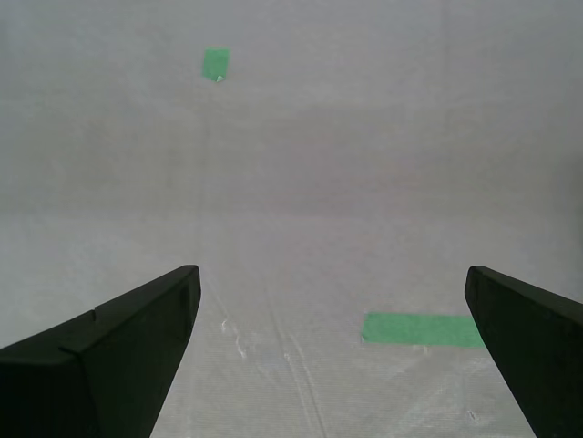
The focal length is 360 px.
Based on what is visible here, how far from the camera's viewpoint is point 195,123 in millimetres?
243

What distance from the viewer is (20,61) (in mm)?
254

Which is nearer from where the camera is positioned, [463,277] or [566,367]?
[566,367]

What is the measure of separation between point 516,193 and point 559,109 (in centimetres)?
7.1

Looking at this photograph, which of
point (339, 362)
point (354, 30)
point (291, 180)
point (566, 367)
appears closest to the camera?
point (566, 367)

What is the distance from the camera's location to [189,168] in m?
0.237

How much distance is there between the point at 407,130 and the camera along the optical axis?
0.243m

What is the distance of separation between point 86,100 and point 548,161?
321mm

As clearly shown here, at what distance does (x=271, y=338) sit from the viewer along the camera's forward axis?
0.217 metres

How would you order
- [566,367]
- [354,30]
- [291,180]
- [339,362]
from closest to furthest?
[566,367] → [339,362] → [291,180] → [354,30]

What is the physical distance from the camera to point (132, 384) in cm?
7.2

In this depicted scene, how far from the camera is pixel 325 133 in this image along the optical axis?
242 mm

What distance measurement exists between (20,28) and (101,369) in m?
0.308

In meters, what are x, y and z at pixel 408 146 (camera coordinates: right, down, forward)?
(0.074, -0.051, 0.240)

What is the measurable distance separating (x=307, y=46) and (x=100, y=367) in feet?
0.813

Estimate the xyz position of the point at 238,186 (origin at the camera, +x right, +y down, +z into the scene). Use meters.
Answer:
(-0.040, -0.023, 0.235)

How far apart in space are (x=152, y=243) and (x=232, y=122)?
96 mm

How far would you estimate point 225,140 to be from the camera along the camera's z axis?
0.241 meters

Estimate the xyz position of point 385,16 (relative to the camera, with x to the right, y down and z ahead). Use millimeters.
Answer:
(63, -150, 259)

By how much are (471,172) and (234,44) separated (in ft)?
0.615

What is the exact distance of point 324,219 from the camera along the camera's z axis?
0.231 metres

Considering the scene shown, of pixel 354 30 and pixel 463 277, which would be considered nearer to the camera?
pixel 463 277

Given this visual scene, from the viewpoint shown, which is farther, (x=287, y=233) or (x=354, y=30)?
(x=354, y=30)
